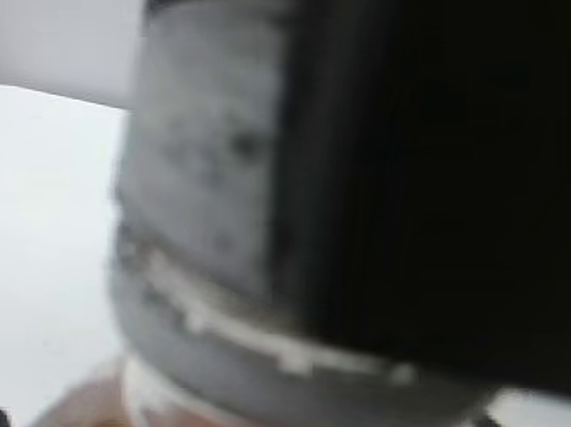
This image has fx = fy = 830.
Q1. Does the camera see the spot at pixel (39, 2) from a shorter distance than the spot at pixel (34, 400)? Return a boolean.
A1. false

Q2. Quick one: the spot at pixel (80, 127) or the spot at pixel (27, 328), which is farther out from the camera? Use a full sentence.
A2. Between the spot at pixel (27, 328) and the spot at pixel (80, 127), the greater distance from the camera belongs to the spot at pixel (80, 127).

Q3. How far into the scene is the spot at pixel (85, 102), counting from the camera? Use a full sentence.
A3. The camera sees the spot at pixel (85, 102) at a depth of 664 mm.

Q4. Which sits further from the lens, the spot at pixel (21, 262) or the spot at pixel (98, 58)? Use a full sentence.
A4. When the spot at pixel (98, 58) and the spot at pixel (21, 262) are compared by camera distance, the farther is the spot at pixel (98, 58).

